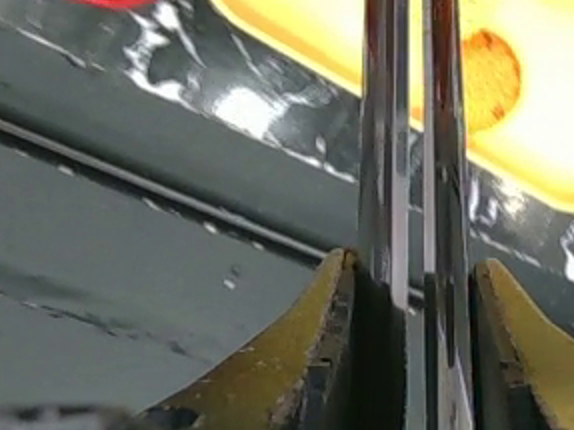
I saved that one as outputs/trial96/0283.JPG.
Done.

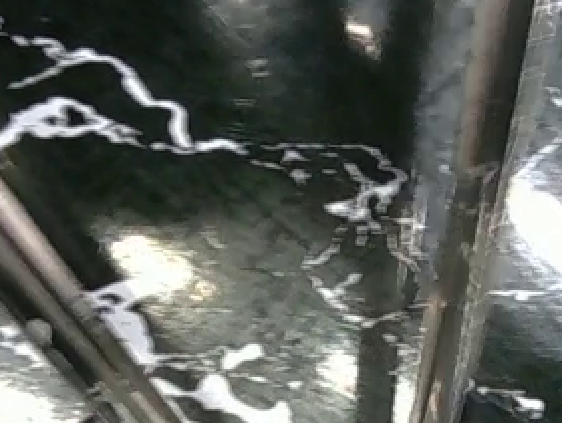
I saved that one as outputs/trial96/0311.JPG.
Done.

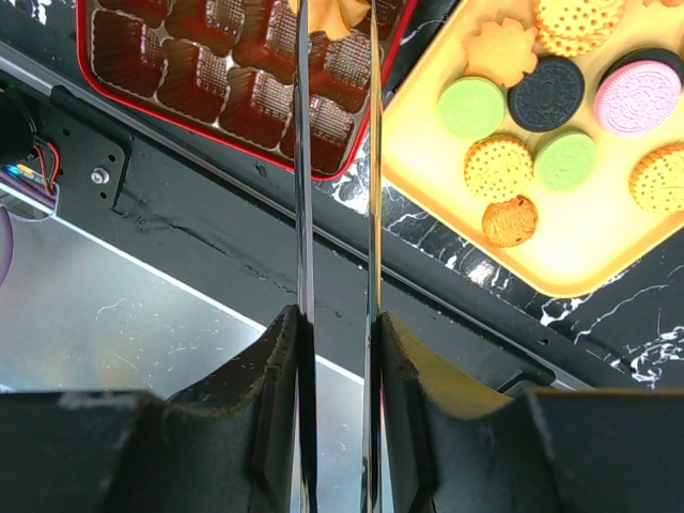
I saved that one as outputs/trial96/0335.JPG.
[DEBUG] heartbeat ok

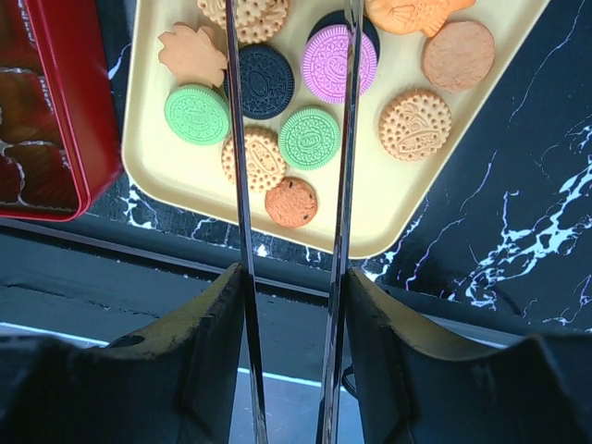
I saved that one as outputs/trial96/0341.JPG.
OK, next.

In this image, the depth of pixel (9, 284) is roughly 0.35 meters.
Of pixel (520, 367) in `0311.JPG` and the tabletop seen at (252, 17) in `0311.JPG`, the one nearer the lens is the tabletop seen at (252, 17) in `0311.JPG`.
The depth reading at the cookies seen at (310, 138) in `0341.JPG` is 0.25 meters.
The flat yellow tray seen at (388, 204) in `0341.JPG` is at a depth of 0.29 meters.
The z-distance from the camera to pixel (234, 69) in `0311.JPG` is 0.12 meters.
